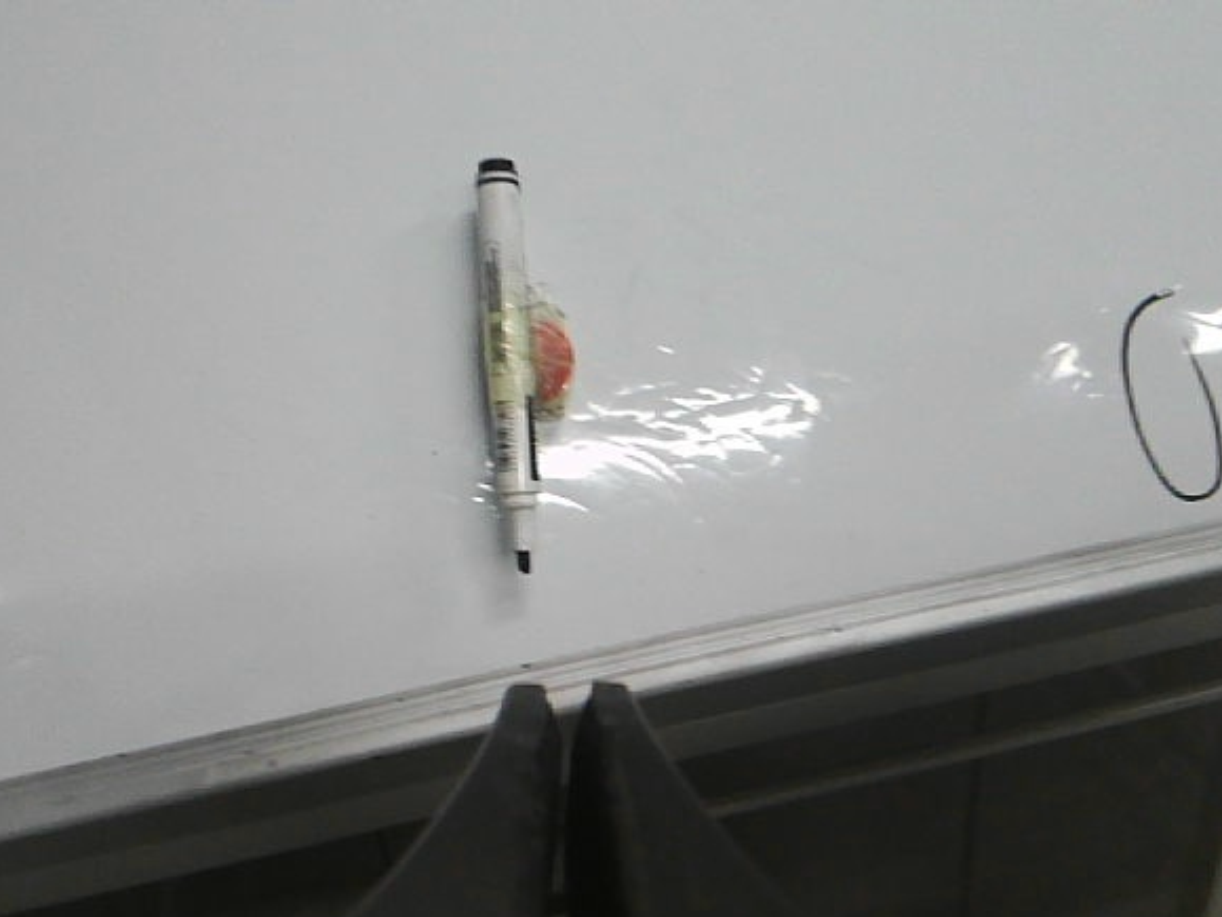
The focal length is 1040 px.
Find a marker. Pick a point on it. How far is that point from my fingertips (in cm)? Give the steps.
Where the fingertips would meet: at (562, 759), depth ≈ 11.6 cm
Marker: at (506, 327), depth ≈ 33.9 cm
Ahead = object depth - fingertip depth = 33.9 - 11.6 = 22.3 cm
Right of the fingertips ≈ -1.9 cm
Down from the fingertips ≈ -7.7 cm
Total distance = √(ahead² + right² + down²) = √(22.3² + (-1.9)² + (-7.7)²) = 23.7 cm
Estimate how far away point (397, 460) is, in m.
0.36
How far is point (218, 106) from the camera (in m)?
0.35
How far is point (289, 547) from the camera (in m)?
0.35
